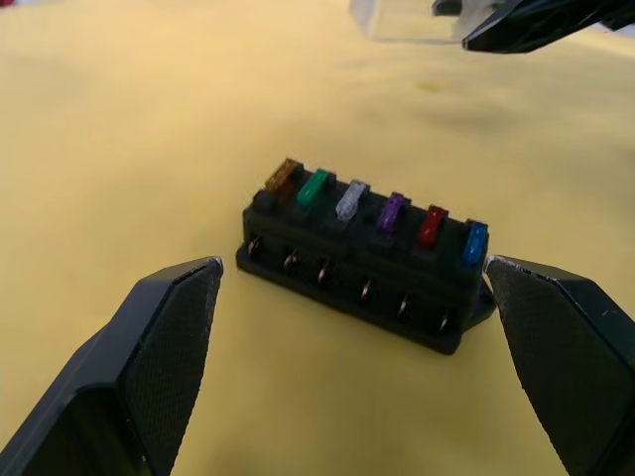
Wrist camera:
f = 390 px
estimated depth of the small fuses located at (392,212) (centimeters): 15
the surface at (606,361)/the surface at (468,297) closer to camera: surface at (606,361)
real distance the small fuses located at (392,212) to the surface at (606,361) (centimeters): 10
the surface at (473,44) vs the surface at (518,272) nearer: surface at (518,272)
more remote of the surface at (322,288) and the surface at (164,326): surface at (322,288)
